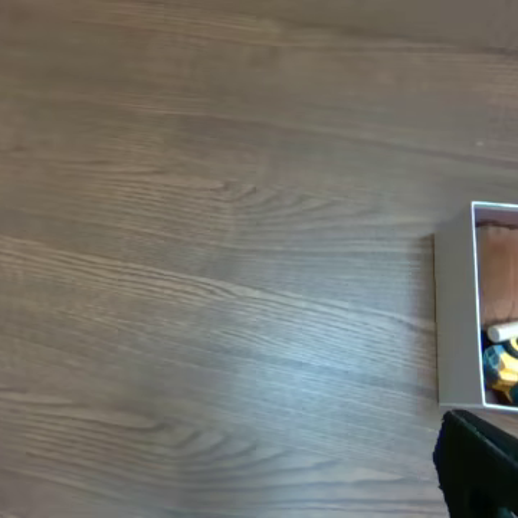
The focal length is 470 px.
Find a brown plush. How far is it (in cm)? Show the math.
Pixel: (508, 274)
Edges: (506, 228), (510, 320)
Size in pixels = sqrt((510 - 506)**2 + (320 - 228)**2) = 92 px
Real size ~ 9.0 cm
Depth = focal length * real size / size in pixels = 470 * 9.0 / 92 = 46.0 cm
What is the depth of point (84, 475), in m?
0.48
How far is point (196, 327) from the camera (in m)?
0.52
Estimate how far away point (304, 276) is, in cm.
53.2
